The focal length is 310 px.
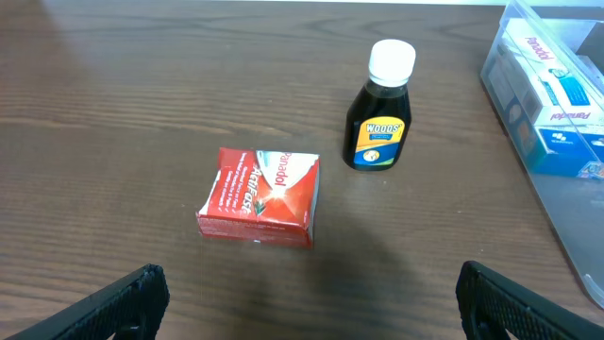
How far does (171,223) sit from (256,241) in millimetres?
74

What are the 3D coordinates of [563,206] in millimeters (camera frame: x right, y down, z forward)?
(218, 30, 254)

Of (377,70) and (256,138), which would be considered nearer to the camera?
(377,70)

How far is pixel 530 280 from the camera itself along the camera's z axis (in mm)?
215

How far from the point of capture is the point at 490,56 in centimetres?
35.5

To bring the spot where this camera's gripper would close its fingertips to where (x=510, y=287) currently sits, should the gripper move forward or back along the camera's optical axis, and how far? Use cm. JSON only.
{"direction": "back", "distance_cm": 2.1}

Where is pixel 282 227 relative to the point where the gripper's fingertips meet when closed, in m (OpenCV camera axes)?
(-0.015, 0.006, 0.120)

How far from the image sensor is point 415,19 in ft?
1.61

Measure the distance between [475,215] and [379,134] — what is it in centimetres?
10.4

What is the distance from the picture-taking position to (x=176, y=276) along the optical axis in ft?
0.72

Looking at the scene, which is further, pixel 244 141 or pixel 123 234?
pixel 244 141

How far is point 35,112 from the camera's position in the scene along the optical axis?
1.130ft

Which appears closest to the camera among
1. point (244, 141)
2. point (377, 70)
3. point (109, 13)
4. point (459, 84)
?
point (377, 70)

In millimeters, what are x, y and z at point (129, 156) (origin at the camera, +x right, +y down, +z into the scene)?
(-172, -14, 299)

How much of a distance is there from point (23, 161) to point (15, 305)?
0.15 metres

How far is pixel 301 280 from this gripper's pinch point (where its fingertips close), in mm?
130

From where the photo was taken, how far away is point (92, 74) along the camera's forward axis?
0.40 meters

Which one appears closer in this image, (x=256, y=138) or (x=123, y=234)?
(x=123, y=234)

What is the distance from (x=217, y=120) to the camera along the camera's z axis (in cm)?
33.2

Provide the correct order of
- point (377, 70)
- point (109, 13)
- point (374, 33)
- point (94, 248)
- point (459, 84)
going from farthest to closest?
1. point (109, 13)
2. point (374, 33)
3. point (459, 84)
4. point (94, 248)
5. point (377, 70)

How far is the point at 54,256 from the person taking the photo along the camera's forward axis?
0.23 metres

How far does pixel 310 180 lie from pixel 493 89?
0.26 meters

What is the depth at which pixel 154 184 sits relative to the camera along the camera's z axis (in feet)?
0.90

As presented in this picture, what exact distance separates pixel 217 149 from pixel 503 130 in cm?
29.5

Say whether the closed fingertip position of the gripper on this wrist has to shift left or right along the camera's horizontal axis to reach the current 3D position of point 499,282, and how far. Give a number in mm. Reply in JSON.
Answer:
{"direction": "right", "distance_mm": 50}

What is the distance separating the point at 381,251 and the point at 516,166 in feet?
0.54

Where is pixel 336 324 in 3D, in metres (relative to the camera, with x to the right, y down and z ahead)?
(0.021, 0.100, 0.199)
